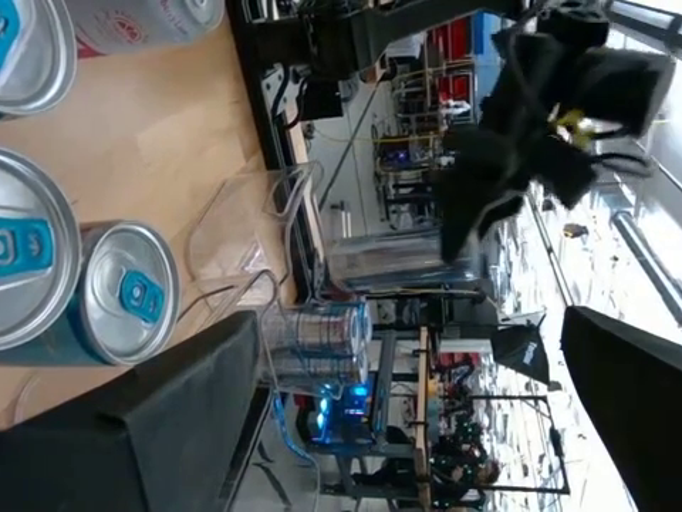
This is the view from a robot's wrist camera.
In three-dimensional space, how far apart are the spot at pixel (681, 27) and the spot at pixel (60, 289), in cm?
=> Approximately 264.0 cm
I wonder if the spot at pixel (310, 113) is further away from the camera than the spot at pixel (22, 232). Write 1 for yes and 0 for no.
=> 1
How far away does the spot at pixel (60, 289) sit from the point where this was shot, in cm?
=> Approximately 13.9 cm
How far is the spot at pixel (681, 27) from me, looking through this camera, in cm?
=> Approximately 197.6 cm
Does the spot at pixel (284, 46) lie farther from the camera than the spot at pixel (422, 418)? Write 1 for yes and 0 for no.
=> 0
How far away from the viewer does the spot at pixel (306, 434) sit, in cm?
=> Approximately 301.3 cm
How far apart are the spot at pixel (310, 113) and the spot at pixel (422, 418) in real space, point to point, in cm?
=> Approximately 277.3 cm
